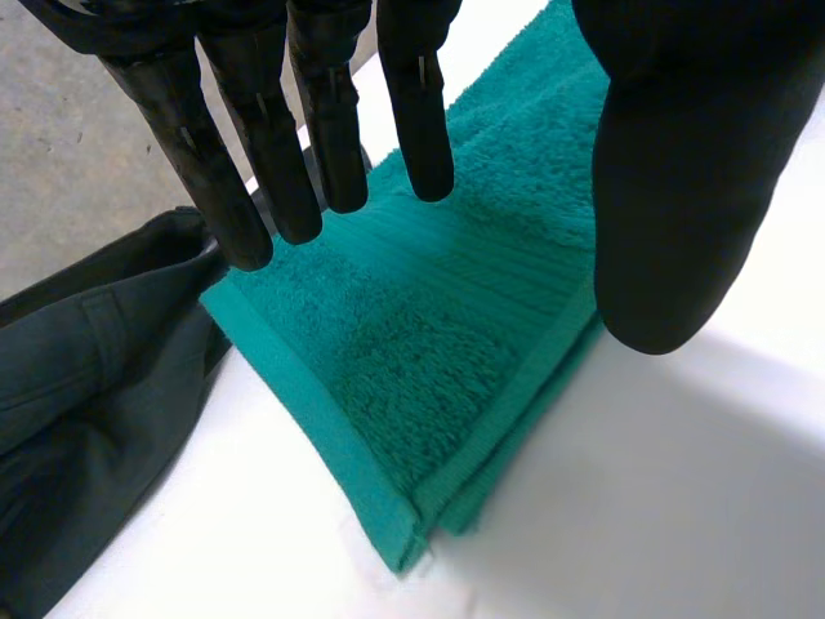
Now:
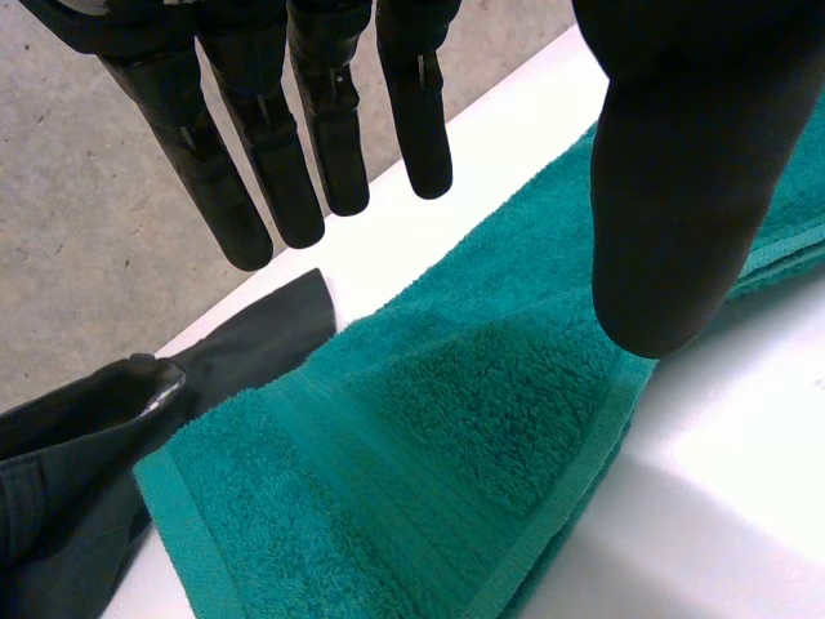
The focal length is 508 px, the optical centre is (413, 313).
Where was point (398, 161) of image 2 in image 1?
hidden
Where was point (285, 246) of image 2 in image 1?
hidden
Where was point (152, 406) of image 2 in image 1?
[205, 254]
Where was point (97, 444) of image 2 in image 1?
[161, 281]
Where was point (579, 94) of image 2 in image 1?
out of view
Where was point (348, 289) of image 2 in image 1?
[379, 136]
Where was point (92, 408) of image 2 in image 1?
[147, 261]
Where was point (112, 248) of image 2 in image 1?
[131, 133]
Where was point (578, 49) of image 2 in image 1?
out of view
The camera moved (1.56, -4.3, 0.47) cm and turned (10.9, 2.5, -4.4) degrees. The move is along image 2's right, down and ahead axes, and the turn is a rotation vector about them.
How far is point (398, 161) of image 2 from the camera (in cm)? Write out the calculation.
Match in image 1: hidden, so can't triangulate
Estimated depth ≈ 71.2 cm
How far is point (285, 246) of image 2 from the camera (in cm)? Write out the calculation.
Match in image 1: hidden, so can't triangulate
Estimated depth ≈ 66.5 cm
